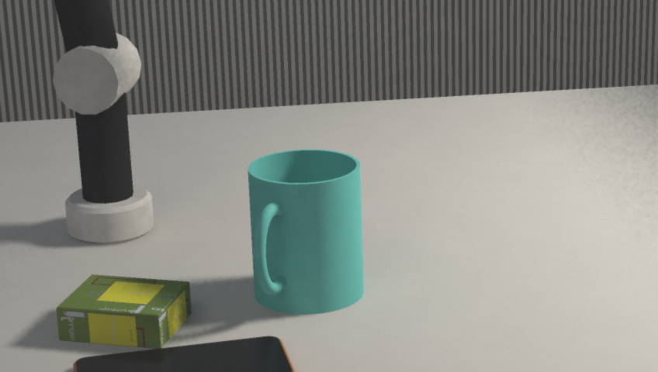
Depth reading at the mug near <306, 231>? 1.21 m.
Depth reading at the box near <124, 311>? 1.18 m.
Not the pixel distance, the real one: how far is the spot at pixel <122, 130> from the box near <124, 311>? 0.26 m.
